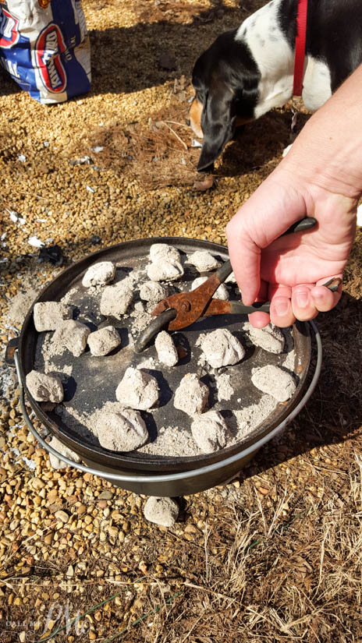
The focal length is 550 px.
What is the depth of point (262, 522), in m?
0.649
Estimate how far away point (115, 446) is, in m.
0.469
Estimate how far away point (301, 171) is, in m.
0.520
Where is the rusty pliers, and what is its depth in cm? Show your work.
Pixel: (204, 301)
Opposite edges: (136, 341), (315, 223)
Size in pixels = sqrt((315 - 136)^2 + (341 - 223)^2) = 214 px
Real size: about 20.5 cm
Depth = focal length * real size / size in pixels = 550 * 20.5 / 214 = 52.7 cm
